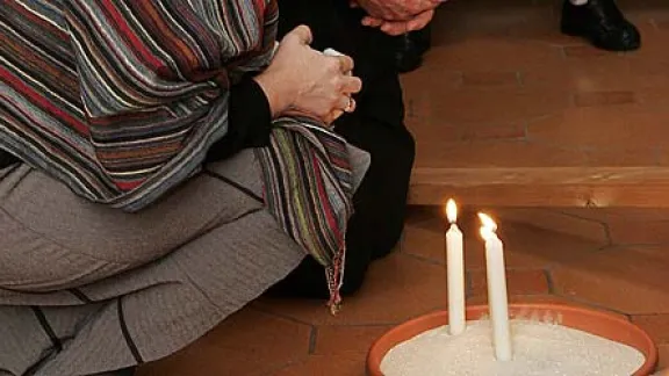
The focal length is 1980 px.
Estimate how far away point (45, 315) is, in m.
2.72
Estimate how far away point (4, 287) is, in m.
2.61
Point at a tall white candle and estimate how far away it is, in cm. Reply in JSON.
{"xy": [496, 289], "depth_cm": 245.2}
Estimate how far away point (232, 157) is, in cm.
265.1
